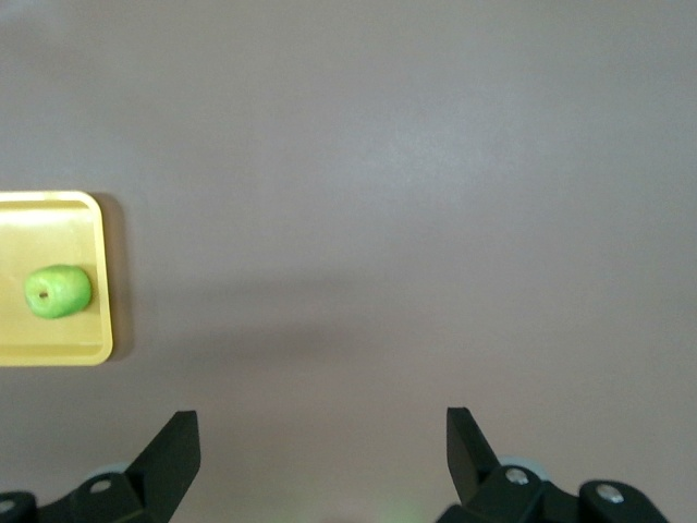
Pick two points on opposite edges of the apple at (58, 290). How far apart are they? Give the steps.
True size ≈ 7.2 cm
Edges: (51, 266), (65, 315)
Apparent size = √((65 - 51)² + (315 - 266)²) = 51 px
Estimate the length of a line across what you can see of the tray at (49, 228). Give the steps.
True size ≈ 26.9 cm
Edges: (56, 191), (56, 364)
Apparent size = 364 - 191 = 173 px
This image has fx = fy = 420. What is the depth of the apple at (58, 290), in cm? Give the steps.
Depth = focal length · true size / apparent size = 420 · 7.2 / 51 = 59.3 cm
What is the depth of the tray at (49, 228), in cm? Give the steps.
Depth = focal length · true size / apparent size = 420 · 26.9 / 173 = 65.3 cm
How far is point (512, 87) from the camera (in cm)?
59.4
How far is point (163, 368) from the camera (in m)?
0.669
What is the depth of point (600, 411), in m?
0.655
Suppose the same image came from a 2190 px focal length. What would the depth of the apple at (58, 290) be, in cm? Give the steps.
Depth = focal length · true size / apparent size = 2190 · 7.2 / 51 = 309.2 cm
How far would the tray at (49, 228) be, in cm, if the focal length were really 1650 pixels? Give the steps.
Depth = focal length · true size / apparent size = 1650 · 26.9 / 173 = 256.6 cm
